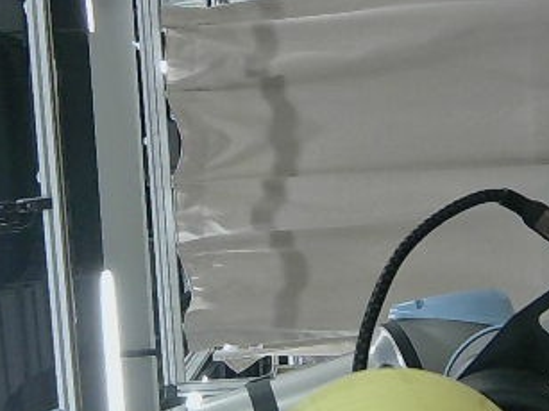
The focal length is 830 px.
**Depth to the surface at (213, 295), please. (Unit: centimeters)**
roughly 204.1 centimeters

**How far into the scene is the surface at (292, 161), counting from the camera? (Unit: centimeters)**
roughly 198.3 centimeters

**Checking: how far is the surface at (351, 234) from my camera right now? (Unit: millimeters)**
roughly 1979 millimeters

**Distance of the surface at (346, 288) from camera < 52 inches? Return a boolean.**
false

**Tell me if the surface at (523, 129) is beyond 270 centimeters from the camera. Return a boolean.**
false

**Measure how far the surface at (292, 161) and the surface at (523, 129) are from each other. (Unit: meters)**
roughly 0.551 meters

